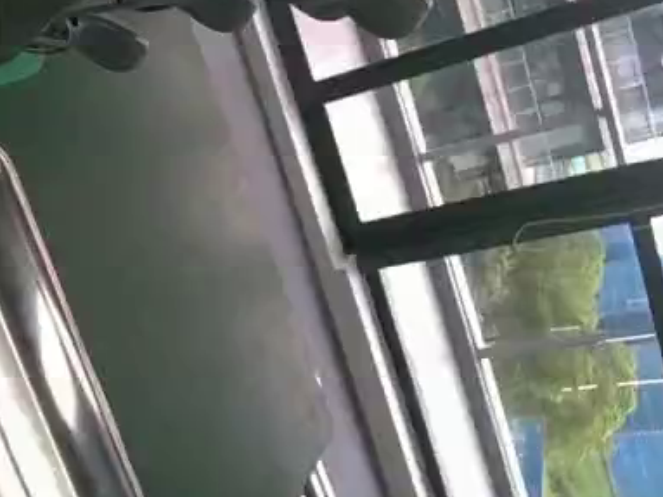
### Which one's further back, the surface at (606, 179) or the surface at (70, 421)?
the surface at (606, 179)

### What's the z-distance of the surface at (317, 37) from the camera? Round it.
roughly 2.3 m

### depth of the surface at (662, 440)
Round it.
roughly 2.5 m

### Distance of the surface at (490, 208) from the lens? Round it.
roughly 2.4 m

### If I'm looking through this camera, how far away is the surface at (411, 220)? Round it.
roughly 2.5 m

